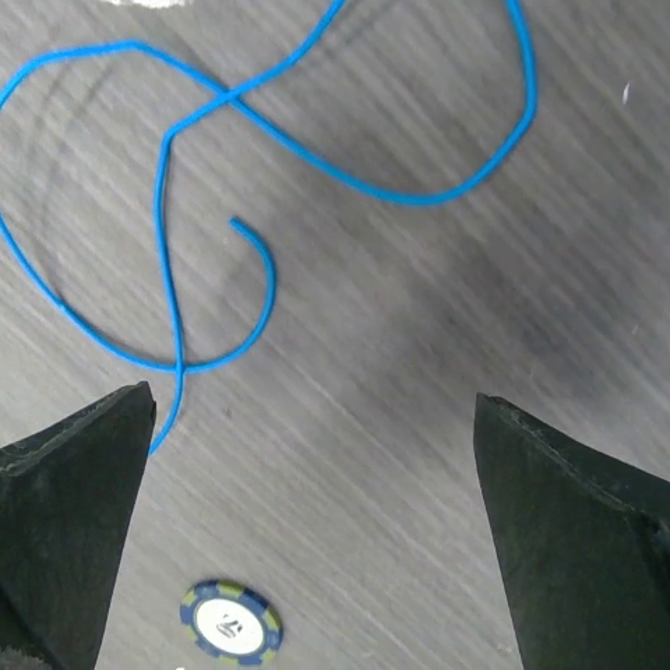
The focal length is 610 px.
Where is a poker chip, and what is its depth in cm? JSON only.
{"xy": [229, 617], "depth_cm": 22.1}
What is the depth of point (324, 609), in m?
0.210
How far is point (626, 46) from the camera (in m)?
0.124
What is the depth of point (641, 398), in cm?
15.2
